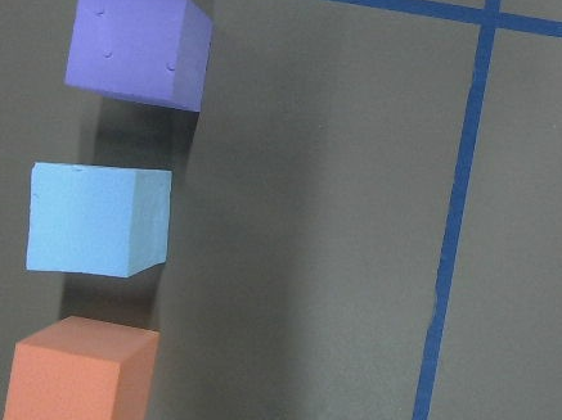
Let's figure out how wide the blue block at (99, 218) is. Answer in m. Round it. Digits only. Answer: 0.06
